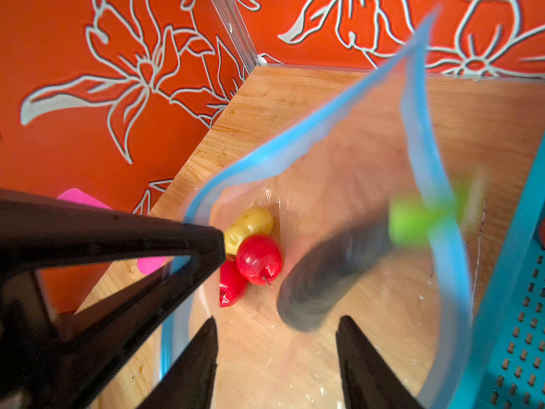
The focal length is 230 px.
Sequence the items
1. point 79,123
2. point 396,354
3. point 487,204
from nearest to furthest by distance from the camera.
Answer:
point 396,354, point 487,204, point 79,123

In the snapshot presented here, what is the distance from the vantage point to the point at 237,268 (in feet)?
1.025

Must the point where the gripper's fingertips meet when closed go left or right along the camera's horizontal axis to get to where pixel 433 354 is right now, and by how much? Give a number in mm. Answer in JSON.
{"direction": "right", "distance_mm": 167}

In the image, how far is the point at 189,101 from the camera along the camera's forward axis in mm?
567

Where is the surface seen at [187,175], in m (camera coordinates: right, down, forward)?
(-0.193, -0.062, 0.527)

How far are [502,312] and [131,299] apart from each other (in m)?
0.225

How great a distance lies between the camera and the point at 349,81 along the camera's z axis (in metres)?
0.455

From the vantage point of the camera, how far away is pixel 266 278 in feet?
0.988

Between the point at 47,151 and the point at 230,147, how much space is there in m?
0.317

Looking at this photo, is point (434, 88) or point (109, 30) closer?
point (434, 88)

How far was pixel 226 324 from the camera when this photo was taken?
0.343 metres

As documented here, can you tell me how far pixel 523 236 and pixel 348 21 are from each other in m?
0.433

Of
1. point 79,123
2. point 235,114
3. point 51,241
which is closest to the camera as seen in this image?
point 51,241

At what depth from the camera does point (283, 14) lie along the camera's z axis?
19.15 inches

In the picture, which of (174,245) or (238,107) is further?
(238,107)

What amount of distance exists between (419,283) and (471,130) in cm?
22.3

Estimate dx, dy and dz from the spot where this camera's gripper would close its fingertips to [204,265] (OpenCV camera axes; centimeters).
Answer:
(-3.1, -2.3, 0.6)

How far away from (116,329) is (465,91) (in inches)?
19.33

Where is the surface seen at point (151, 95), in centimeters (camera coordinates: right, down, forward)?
(-26.3, -22.2, 49.9)

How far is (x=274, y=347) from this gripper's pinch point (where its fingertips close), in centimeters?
24.4

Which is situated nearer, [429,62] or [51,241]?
[51,241]

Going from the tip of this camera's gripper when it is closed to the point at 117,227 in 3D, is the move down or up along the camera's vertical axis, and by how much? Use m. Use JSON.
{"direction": "up", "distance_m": 0.041}

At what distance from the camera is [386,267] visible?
0.951ft

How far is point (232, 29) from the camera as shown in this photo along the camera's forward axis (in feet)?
1.883

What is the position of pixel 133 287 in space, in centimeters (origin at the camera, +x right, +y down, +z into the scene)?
(-5.8, 3.2, 9.9)

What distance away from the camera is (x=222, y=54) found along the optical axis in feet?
1.938

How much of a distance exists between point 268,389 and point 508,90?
0.509 metres
